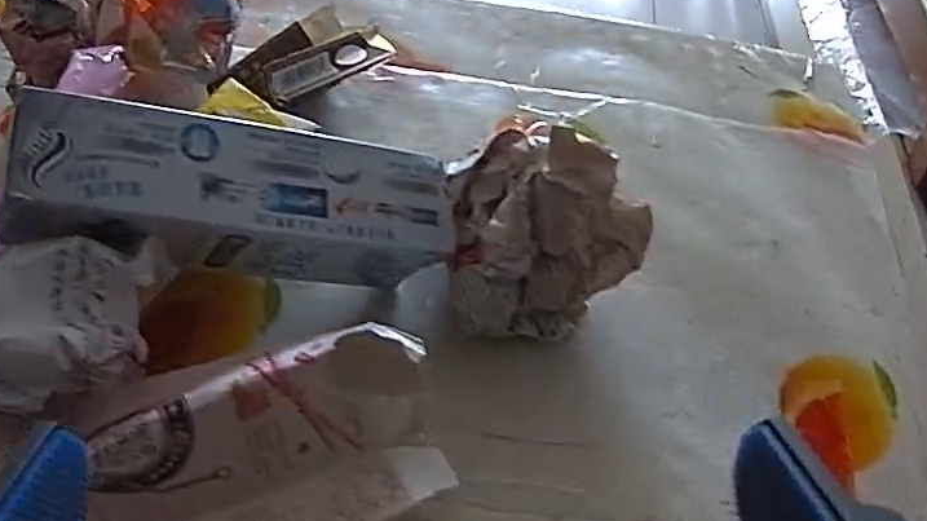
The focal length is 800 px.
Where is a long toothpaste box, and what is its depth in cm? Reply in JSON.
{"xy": [212, 194], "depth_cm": 23.1}
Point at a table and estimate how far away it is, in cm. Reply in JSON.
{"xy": [679, 323], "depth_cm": 29.4}
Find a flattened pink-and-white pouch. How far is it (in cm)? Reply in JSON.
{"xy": [212, 489], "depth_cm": 21.2}
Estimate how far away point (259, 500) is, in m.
0.217
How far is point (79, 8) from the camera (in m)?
0.322
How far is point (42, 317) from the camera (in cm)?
19.4
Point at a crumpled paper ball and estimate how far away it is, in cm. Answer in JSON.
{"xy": [535, 232], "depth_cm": 25.7}
